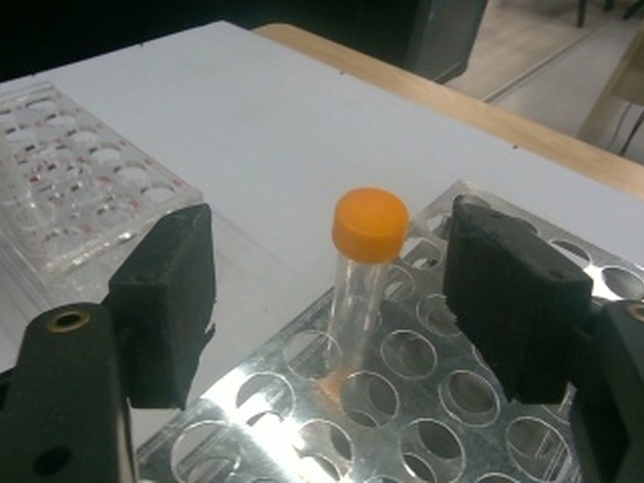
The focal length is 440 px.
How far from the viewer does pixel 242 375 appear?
0.143 metres

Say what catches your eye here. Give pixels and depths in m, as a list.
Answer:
- capped tube (367, 292): 0.140 m

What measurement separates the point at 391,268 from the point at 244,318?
101 mm

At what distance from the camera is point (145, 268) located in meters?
0.074

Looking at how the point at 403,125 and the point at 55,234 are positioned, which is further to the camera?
the point at 403,125

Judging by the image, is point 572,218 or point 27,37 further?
point 27,37

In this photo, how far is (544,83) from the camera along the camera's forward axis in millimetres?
2245

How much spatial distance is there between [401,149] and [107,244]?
27.1cm

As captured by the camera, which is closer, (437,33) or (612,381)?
(612,381)

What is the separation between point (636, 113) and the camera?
1.348 metres

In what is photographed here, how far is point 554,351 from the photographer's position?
0.256 feet

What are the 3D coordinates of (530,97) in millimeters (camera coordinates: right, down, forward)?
(983, -682, 2114)

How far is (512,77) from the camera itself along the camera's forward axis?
2.261m

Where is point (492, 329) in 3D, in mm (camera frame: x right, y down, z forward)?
(34, 17, 88)

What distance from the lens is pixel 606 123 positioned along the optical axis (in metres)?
1.433

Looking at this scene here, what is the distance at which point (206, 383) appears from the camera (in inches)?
8.55

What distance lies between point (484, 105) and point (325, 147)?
0.742 feet
